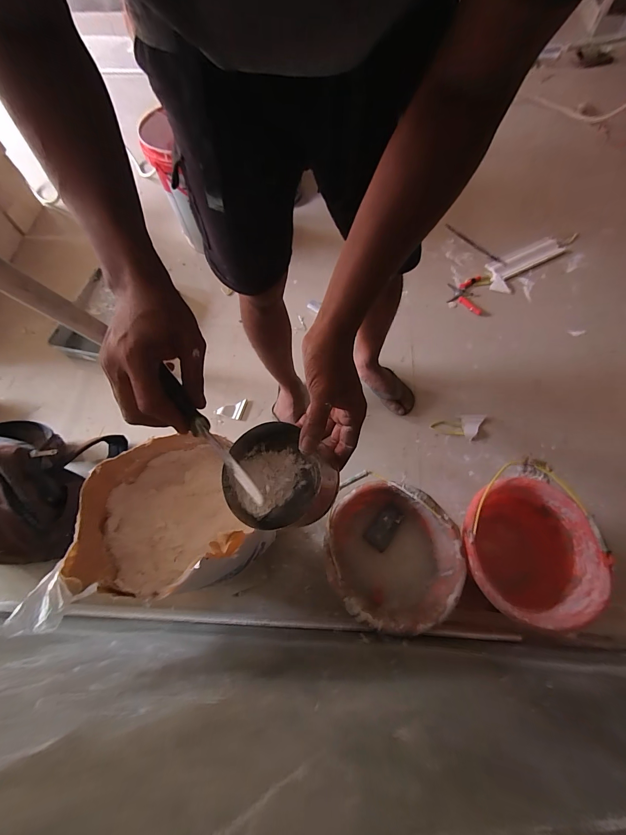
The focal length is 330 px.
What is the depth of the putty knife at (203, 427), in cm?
30.8
